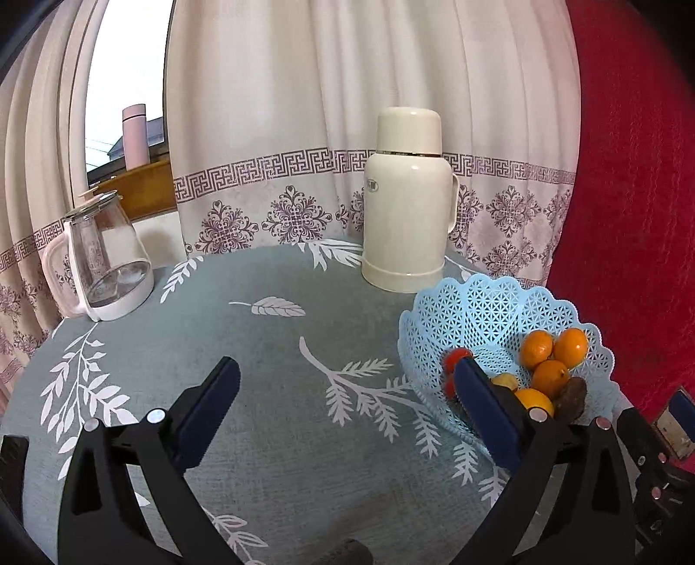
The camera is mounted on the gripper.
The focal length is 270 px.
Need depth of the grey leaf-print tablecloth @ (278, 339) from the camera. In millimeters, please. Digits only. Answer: 275
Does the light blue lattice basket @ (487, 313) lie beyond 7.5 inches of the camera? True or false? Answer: True.
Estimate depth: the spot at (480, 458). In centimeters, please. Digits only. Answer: 14.9
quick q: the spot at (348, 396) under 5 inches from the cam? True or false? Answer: False.
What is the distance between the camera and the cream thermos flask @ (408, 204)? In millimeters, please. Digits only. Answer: 310
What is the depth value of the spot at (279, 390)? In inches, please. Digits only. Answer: 8.6
